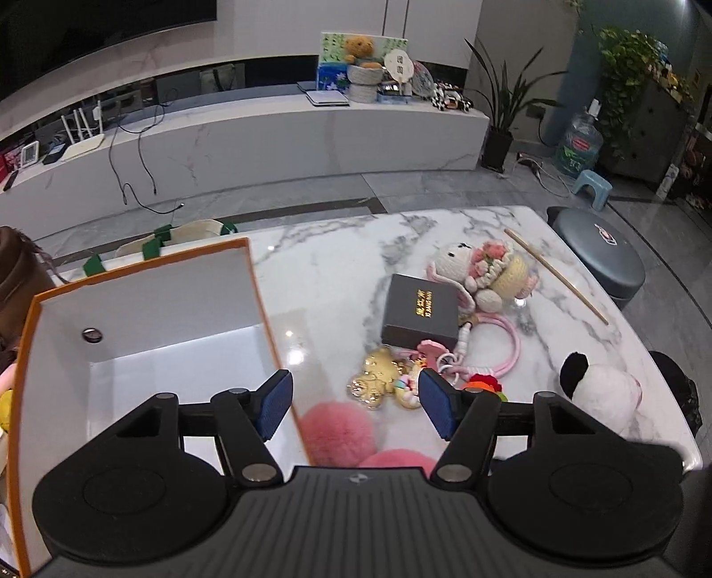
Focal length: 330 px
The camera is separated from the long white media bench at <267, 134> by 111.5cm.
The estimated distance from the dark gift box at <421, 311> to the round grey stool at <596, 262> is 42.8cm.
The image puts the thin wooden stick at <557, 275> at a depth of 43.9cm.
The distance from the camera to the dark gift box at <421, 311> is 32.7cm.
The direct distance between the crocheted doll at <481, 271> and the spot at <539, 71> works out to 193.0cm.
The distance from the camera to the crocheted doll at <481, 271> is 34.0cm.
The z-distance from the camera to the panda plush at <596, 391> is 24.5cm.
